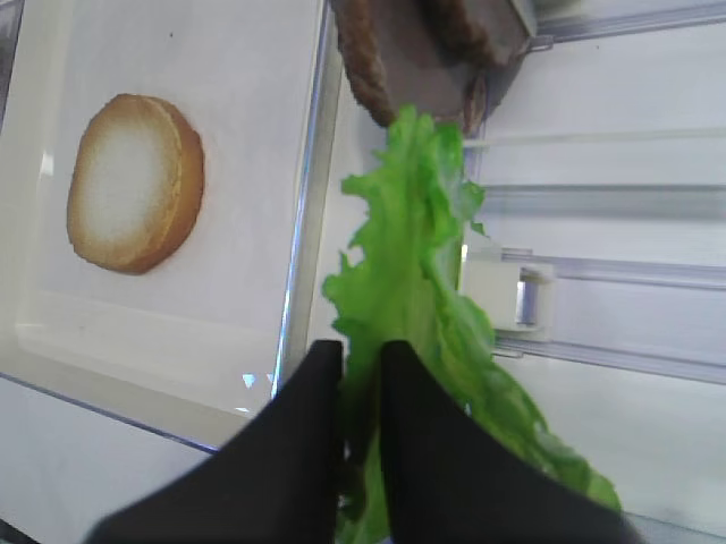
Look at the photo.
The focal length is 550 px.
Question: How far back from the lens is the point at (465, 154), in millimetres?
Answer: 216 mm from the camera.

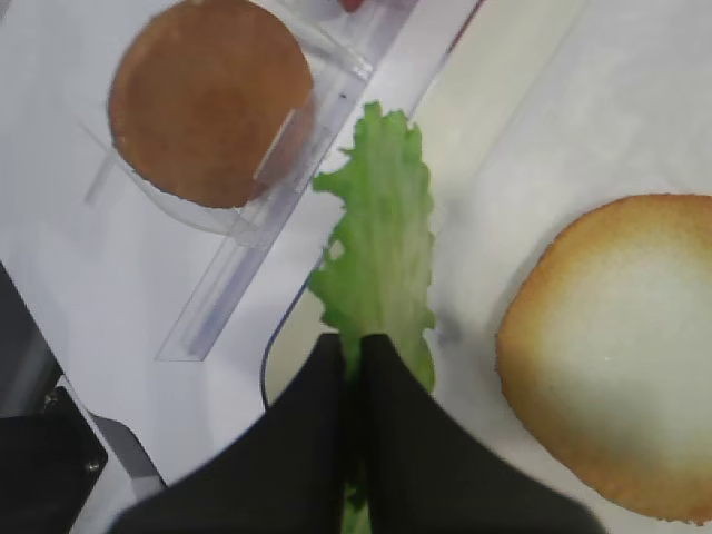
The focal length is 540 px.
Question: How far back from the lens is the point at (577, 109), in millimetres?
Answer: 209 mm from the camera.

